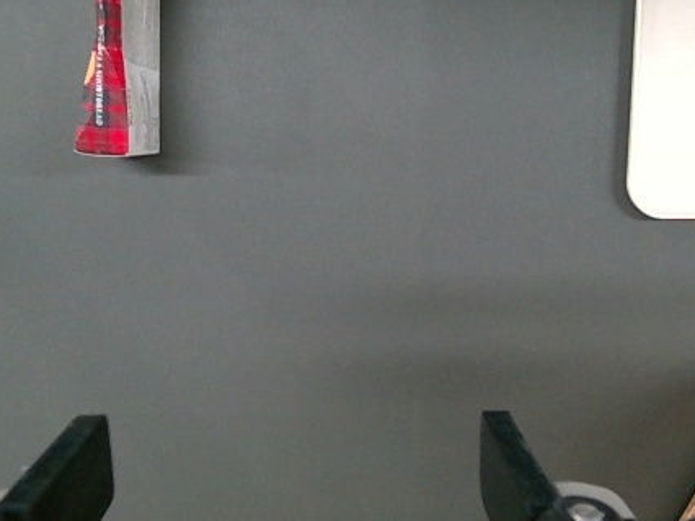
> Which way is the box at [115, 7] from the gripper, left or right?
left
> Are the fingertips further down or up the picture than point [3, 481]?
up
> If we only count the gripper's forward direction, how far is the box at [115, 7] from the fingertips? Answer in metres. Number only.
0.328
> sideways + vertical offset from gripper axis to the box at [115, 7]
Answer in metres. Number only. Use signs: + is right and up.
[-0.149, 0.153]
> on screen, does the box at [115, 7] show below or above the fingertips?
above
